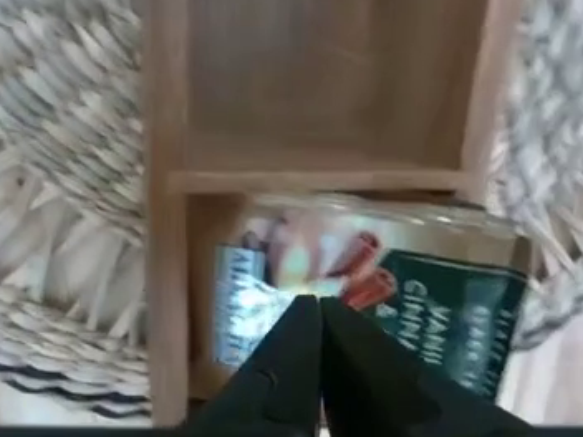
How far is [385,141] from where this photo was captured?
0.495 feet

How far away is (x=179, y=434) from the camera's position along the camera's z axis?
0.035m

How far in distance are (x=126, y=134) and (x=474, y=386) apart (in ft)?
0.367

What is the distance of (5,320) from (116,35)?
91 mm

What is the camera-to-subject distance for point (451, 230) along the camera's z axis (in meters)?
0.118

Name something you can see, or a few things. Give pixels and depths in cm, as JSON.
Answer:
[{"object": "dark green label", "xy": [439, 310], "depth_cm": 12.1}]

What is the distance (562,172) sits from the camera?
7.99 inches

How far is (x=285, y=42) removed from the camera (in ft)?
0.483

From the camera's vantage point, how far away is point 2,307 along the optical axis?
157 mm

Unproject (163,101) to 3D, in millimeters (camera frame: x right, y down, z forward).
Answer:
(-25, -23, 104)

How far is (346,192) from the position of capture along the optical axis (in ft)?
0.407

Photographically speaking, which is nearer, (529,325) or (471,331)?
(471,331)

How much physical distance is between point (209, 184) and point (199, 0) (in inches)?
2.18

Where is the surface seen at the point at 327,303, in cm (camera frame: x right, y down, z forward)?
(0.7, 1.6, 10.3)

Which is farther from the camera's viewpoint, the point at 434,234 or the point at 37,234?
the point at 37,234

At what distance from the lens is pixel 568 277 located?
0.730 feet

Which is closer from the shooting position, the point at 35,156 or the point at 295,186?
the point at 295,186

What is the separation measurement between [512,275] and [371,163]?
0.133 feet
